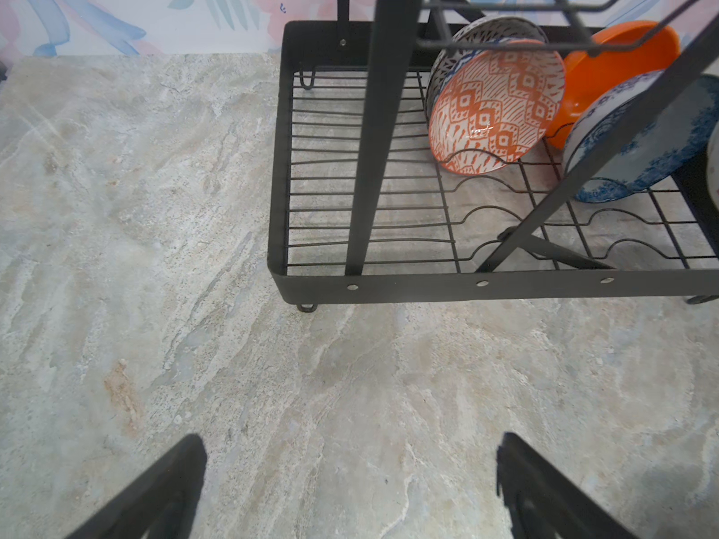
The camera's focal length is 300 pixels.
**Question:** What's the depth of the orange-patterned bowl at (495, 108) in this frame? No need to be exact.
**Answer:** 32 centimeters

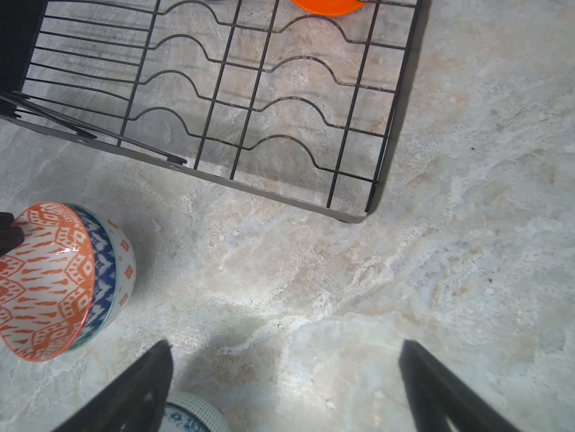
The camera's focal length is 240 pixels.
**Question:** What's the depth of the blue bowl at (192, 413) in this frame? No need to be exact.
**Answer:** 18 centimeters

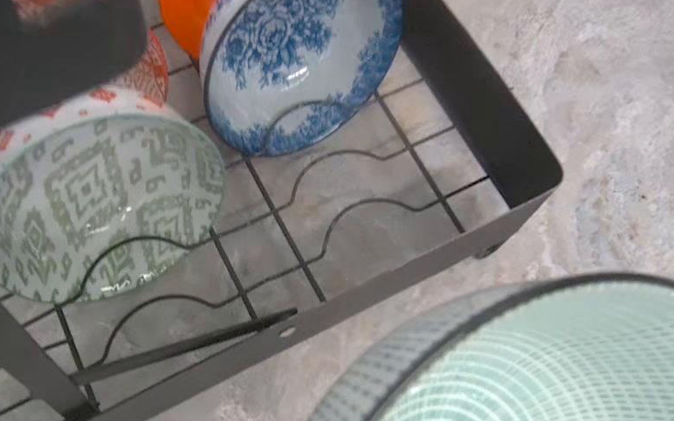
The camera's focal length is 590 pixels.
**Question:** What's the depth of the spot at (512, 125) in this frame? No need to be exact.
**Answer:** 32 centimeters

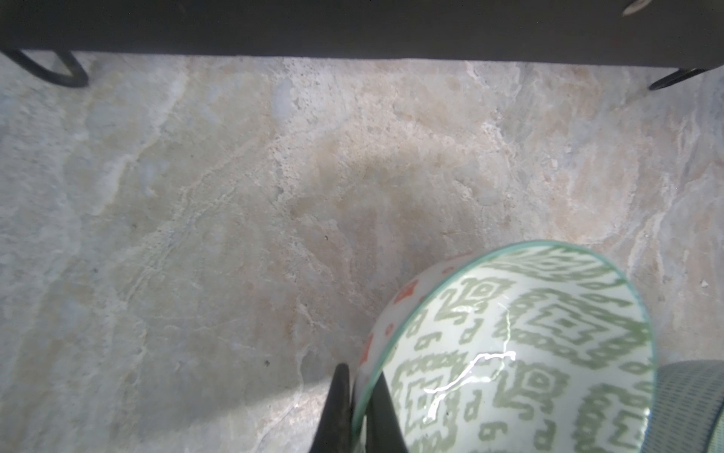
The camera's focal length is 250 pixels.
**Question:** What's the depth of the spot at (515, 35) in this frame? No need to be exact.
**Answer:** 11 centimeters

